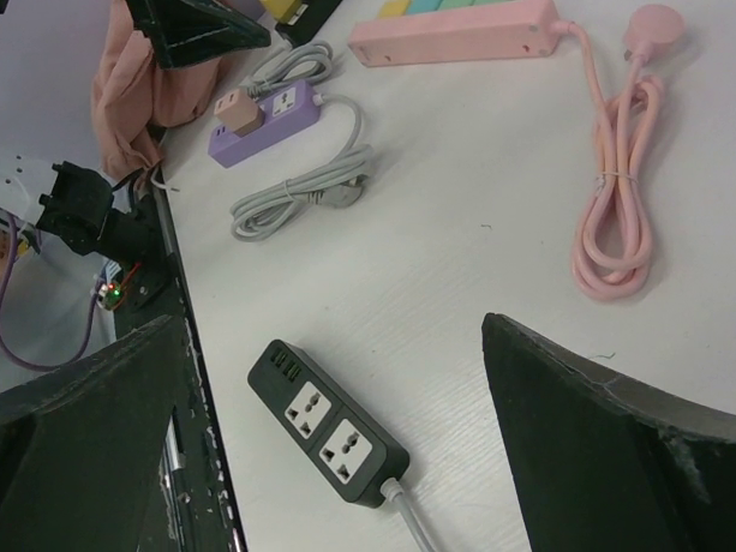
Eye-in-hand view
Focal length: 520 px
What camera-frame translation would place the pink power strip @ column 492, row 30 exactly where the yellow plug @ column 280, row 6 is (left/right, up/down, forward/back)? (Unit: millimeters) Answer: 212 millimeters to the left / 133 millimeters up / 223 millimeters forward.
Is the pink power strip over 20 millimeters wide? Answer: Yes.
